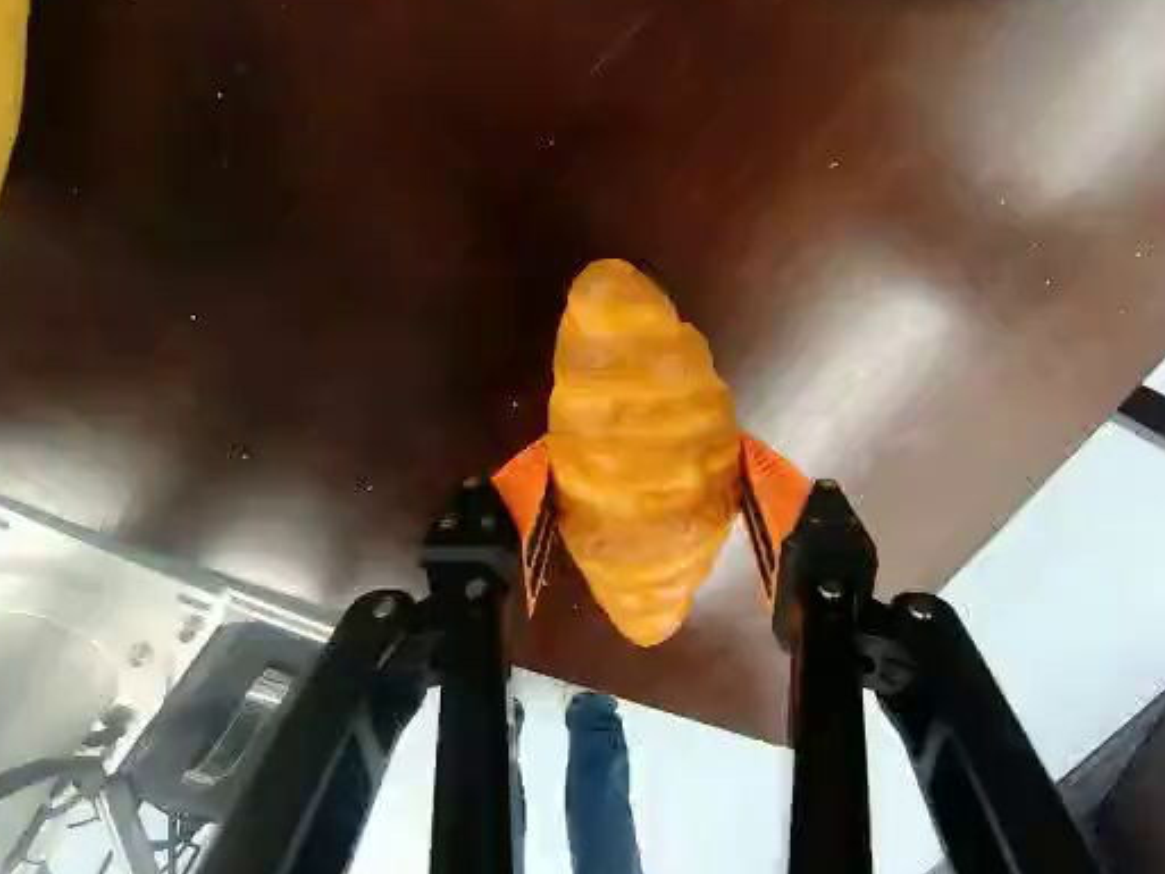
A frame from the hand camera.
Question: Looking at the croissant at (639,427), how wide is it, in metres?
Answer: Approx. 0.058 m

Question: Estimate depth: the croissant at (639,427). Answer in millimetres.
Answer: Approx. 157 mm

